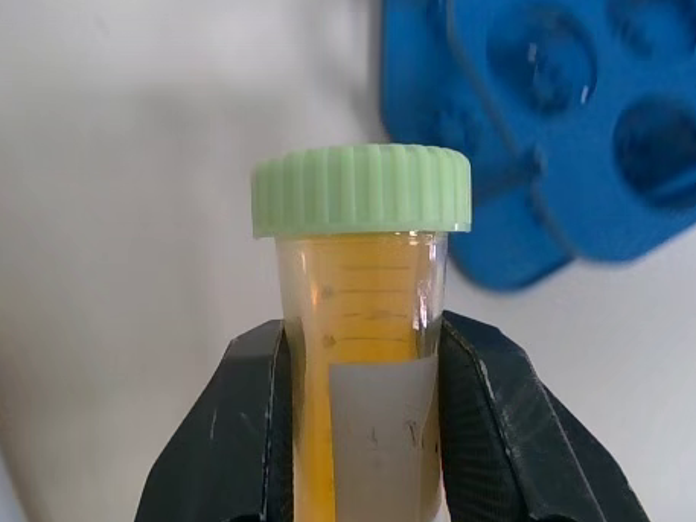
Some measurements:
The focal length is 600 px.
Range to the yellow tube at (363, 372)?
It's 8.3 cm away.
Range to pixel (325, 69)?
It's 16.9 cm away.
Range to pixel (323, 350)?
It's 8.5 cm away.
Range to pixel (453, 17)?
It's 13.5 cm away.
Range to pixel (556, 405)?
It's 7.2 cm away.
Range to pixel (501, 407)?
It's 7.1 cm away.
